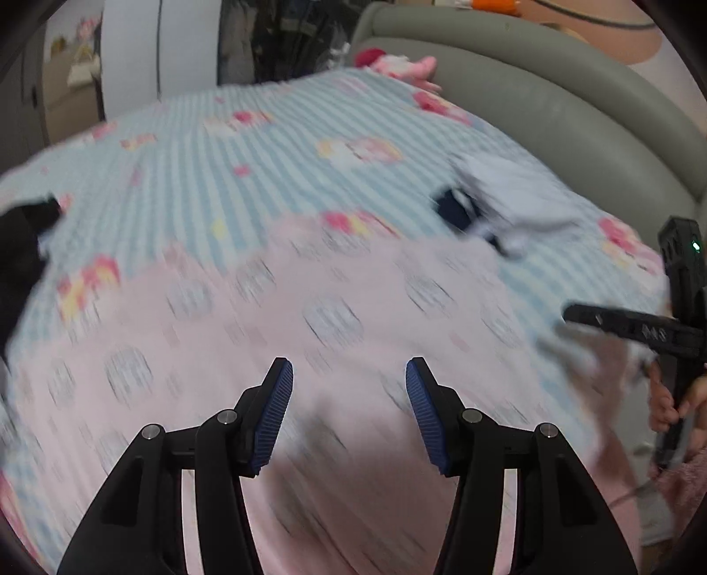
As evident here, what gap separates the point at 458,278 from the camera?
27.5cm

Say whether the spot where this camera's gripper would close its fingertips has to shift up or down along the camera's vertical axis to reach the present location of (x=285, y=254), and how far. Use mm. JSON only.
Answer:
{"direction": "up", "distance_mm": 74}

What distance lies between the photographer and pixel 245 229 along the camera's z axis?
0.947 feet

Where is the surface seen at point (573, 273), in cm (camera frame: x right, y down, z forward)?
(28.7, -2.7, 25.5)

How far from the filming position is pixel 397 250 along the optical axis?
0.963 ft

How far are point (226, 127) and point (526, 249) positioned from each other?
0.658m

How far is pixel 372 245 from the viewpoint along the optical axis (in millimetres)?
292

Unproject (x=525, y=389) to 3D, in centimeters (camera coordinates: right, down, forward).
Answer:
(16.6, 8.7, 20.3)

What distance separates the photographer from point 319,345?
0.210 metres

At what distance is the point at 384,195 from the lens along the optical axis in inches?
15.08

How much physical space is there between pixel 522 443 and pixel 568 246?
348 millimetres

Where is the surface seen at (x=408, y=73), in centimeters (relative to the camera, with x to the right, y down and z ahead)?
(18.0, -63.6, 58.1)

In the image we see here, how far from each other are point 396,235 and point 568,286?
0.745 feet

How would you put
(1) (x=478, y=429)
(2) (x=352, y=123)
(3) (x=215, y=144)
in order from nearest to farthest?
(1) (x=478, y=429) → (3) (x=215, y=144) → (2) (x=352, y=123)

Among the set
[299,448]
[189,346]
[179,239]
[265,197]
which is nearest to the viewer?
[299,448]

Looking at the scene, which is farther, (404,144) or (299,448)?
(404,144)

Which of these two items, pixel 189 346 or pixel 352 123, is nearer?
pixel 189 346

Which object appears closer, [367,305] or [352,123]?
[367,305]

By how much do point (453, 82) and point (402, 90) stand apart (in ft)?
0.741

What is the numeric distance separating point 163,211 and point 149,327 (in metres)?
0.201

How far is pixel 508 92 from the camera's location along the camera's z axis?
518mm

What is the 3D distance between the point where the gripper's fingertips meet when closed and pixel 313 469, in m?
0.082

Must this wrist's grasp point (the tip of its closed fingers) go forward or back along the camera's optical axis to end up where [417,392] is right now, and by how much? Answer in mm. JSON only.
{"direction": "back", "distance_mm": 31}

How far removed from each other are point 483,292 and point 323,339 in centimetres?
18.0

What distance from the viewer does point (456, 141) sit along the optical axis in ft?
1.562

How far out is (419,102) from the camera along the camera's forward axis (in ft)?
1.860

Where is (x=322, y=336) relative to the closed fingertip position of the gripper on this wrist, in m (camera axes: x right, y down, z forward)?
(-0.018, -0.002, 0.085)
